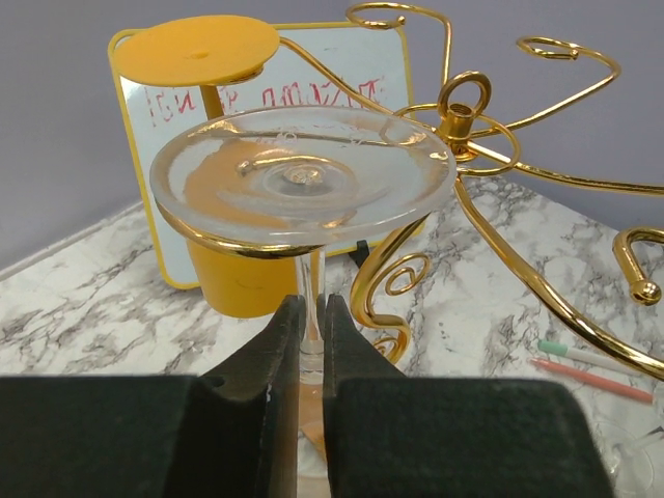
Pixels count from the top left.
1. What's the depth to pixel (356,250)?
About 54 centimetres from the camera.
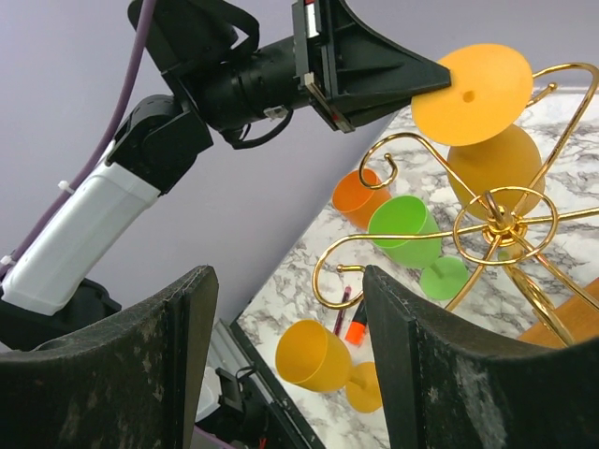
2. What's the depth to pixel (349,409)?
About 55 centimetres from the camera.
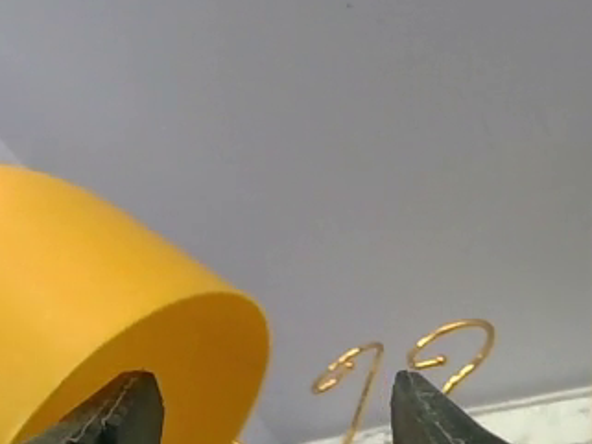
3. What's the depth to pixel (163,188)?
About 94 centimetres from the camera.
